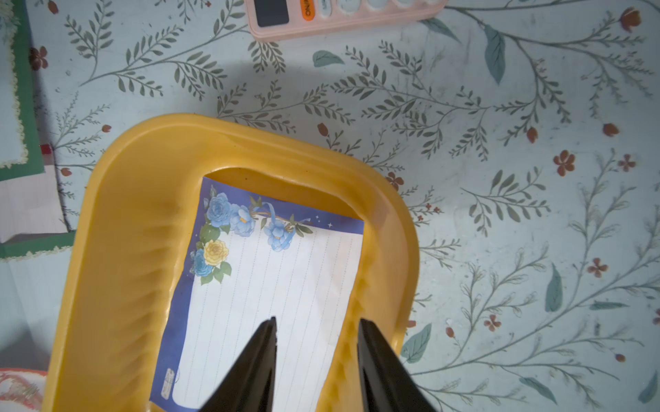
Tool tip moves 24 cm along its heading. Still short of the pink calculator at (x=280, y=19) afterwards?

No

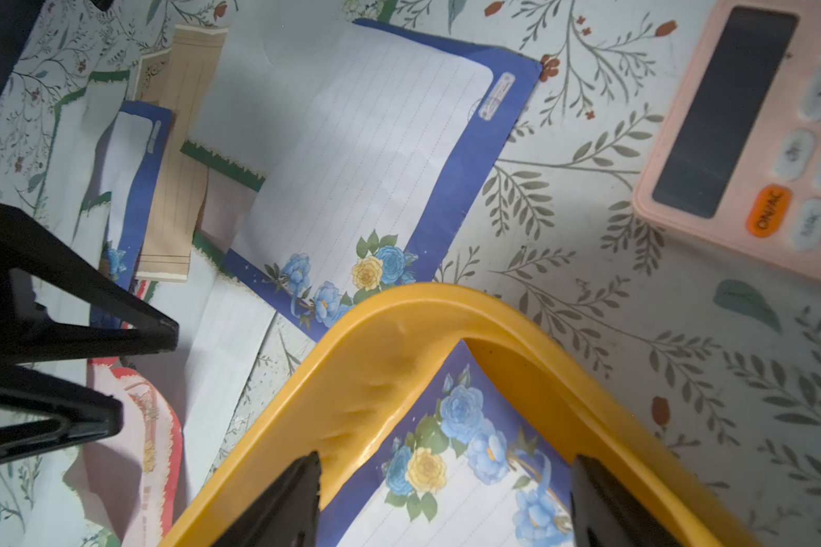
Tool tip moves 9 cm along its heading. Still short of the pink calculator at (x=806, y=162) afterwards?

No

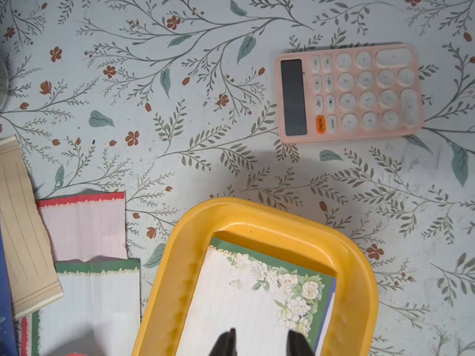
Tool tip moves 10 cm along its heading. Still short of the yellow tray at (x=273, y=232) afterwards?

Yes

